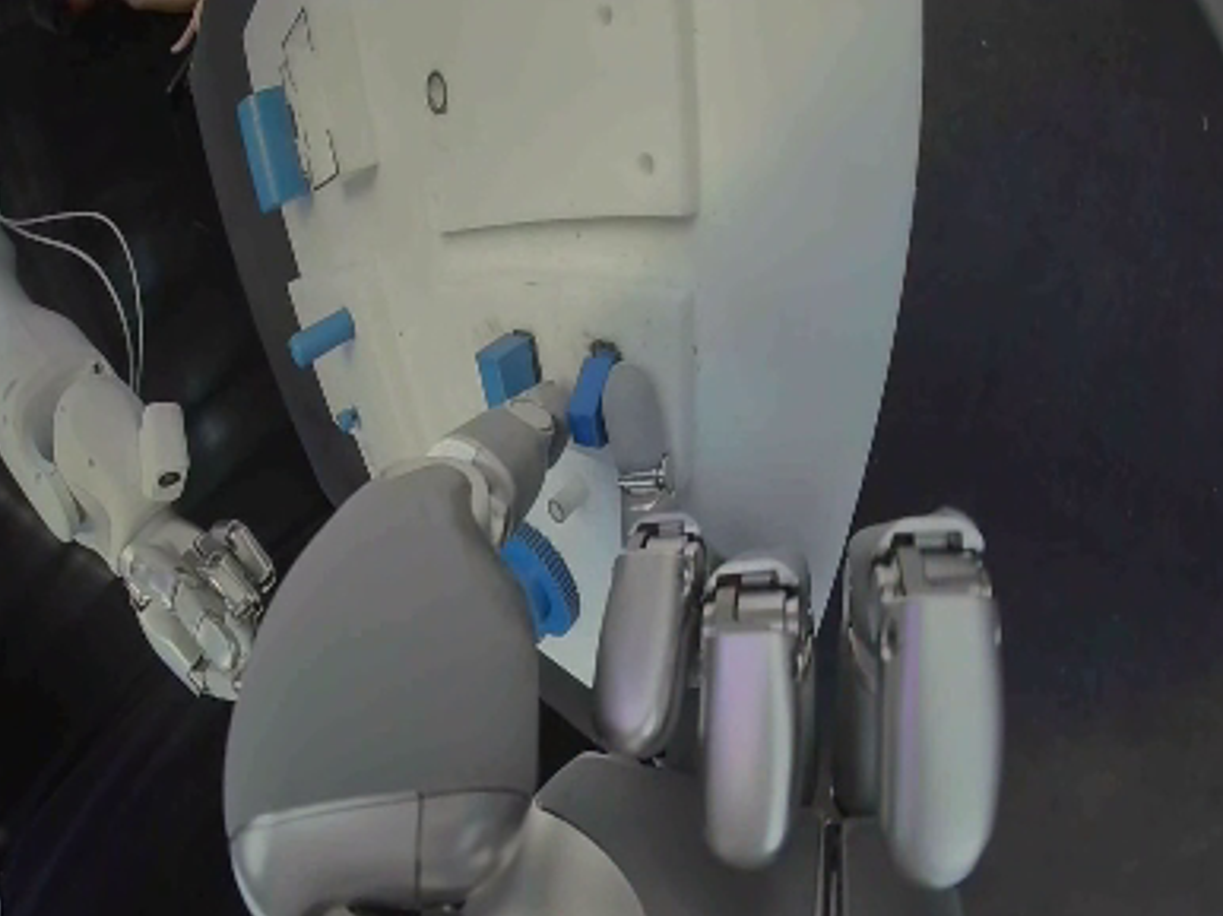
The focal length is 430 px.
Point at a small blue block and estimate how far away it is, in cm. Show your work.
Location: (508, 366)
Edge pixels: (479, 375), (538, 362)
Span in pixels = sqrt((538 - 479)**2 + (375 - 362)**2) = 60 px
Real span ~ 2.1 cm
Distance from the camera = focal length * real span / span in pixels = 430 * 2.1 / 60 = 15.1 cm
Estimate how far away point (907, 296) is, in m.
0.075
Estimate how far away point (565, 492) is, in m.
0.178
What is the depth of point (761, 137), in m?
0.078
